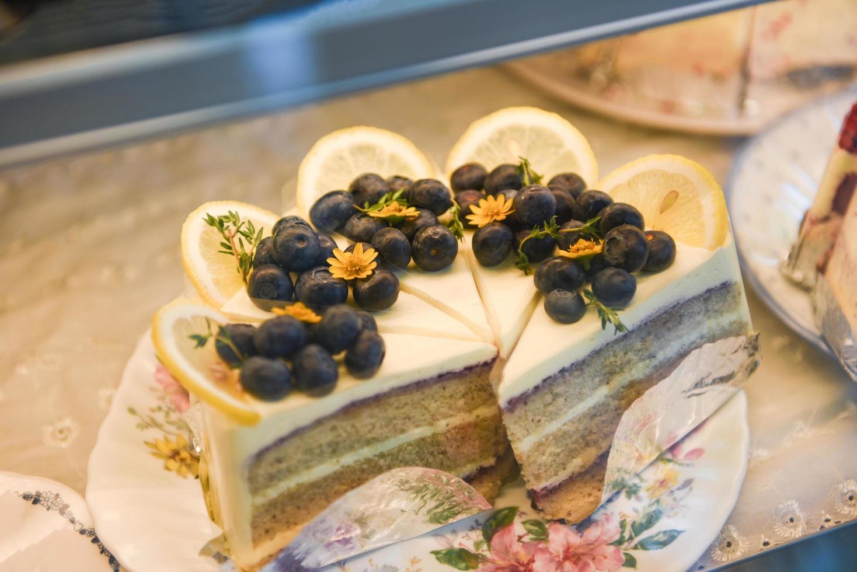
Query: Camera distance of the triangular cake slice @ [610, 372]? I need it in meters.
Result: 0.396
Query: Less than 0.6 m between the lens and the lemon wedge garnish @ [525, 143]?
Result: Yes.
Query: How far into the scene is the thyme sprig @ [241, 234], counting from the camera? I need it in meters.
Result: 0.399
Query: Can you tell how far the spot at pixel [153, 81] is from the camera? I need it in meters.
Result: 0.292
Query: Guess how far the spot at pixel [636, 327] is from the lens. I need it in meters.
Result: 0.389
